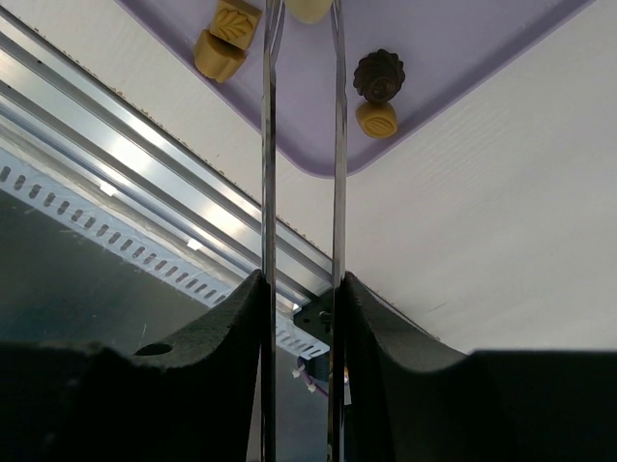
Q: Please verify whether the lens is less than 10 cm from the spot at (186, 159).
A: No
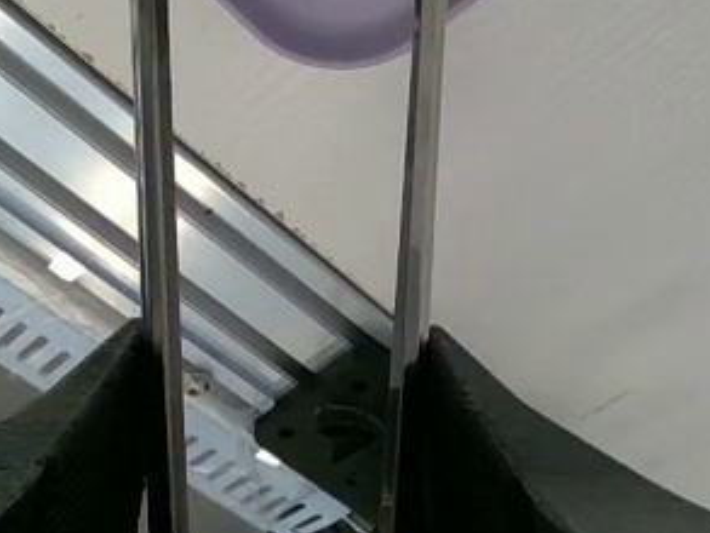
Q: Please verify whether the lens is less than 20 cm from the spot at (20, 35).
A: No
